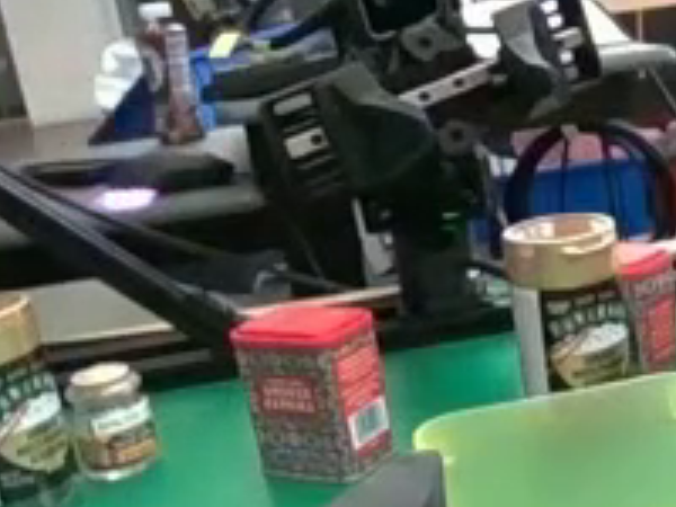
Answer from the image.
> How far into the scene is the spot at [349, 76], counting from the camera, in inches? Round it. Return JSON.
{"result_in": 24}
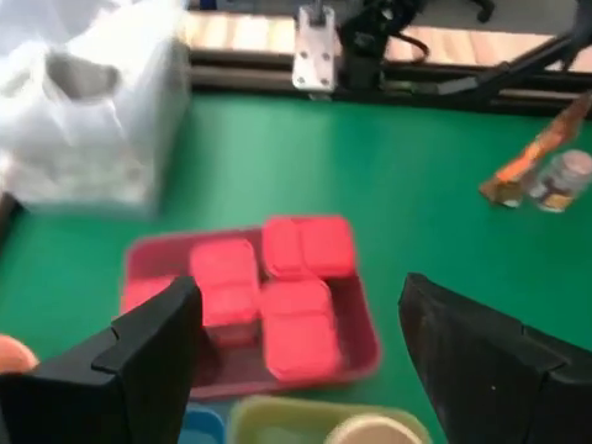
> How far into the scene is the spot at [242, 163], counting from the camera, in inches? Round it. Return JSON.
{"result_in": 18}
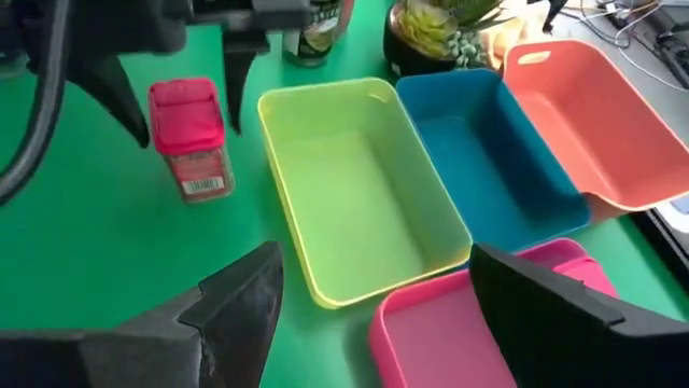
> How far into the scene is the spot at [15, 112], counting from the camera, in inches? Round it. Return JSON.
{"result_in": 12}
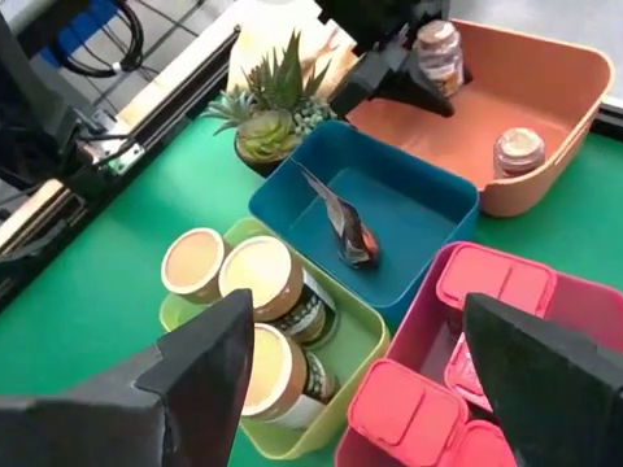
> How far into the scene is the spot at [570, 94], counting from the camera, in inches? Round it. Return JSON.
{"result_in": 14}
